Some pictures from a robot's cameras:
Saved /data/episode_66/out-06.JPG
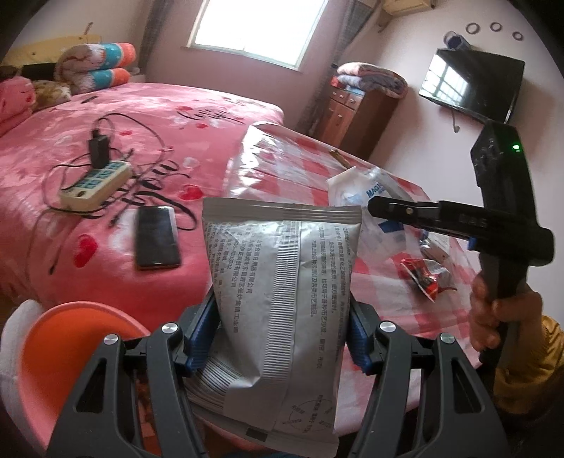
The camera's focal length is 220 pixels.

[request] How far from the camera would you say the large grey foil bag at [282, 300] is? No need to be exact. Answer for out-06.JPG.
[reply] 0.09 metres.
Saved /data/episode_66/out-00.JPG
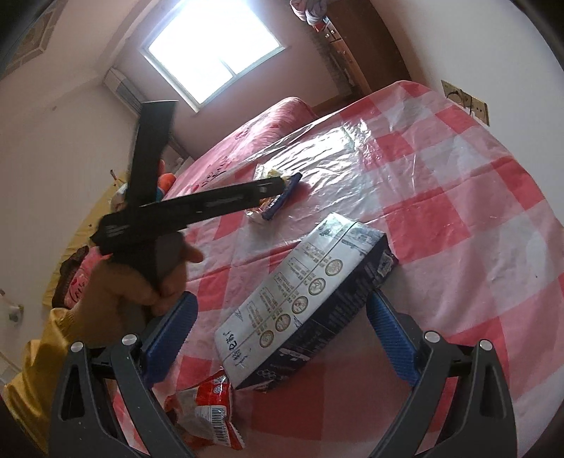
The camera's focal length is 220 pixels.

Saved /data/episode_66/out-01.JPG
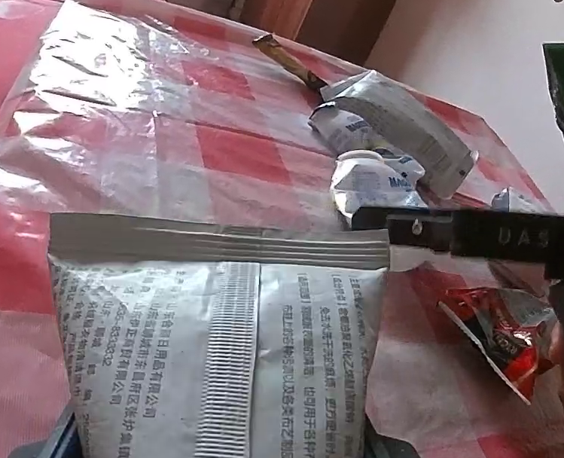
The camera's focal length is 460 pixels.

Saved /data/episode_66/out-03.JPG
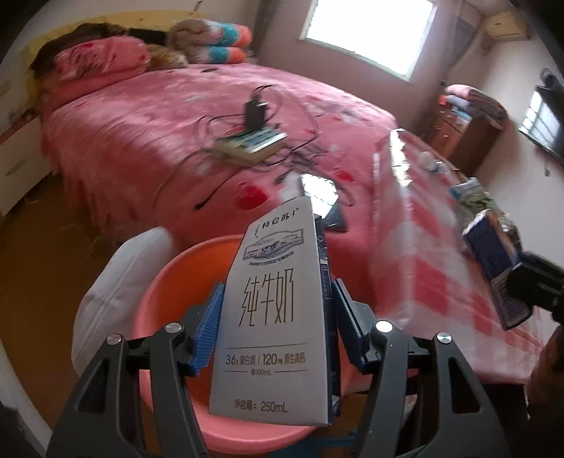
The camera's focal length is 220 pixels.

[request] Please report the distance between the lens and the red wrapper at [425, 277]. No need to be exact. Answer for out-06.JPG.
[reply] 0.25 metres.
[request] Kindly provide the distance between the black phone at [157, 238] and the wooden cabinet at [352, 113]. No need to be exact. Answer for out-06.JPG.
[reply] 1.68 metres.
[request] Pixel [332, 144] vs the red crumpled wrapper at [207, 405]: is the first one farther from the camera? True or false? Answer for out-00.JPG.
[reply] True.
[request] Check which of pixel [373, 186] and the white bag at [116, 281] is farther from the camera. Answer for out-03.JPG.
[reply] Pixel [373, 186].
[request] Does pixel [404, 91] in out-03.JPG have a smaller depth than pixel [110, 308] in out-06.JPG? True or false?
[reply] False.
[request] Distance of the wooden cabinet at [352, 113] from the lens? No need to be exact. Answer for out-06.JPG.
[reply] 1.46 metres.
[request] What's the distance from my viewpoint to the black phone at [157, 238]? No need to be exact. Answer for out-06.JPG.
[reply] 0.28 metres.
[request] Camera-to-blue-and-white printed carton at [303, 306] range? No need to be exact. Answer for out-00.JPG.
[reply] 0.12 metres.
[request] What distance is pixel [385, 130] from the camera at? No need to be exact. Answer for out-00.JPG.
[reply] 0.22 metres.
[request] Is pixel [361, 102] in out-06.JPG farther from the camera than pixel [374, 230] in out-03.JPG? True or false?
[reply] True.
